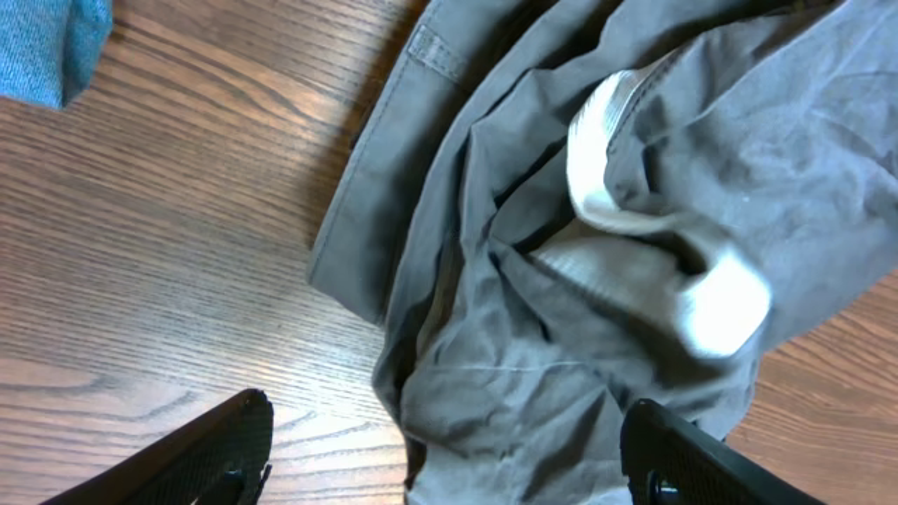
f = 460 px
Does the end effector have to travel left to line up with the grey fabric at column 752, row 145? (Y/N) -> N
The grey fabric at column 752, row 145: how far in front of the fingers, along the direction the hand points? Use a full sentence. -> To be level with the grey fabric at column 752, row 145, the gripper must still advance 14.9 cm.
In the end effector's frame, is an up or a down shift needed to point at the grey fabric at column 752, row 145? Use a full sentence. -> In the gripper's own frame, the vertical direction toward the grey fabric at column 752, row 145 is up.
